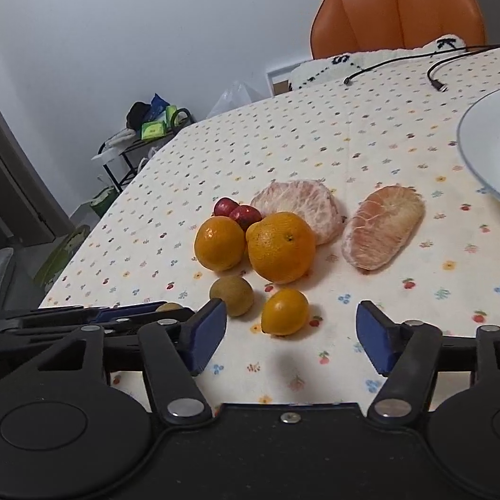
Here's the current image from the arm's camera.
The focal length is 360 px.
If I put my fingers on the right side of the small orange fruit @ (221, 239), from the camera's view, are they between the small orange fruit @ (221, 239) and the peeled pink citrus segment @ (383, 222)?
yes
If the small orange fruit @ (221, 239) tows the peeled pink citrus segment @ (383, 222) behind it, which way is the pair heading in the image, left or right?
left
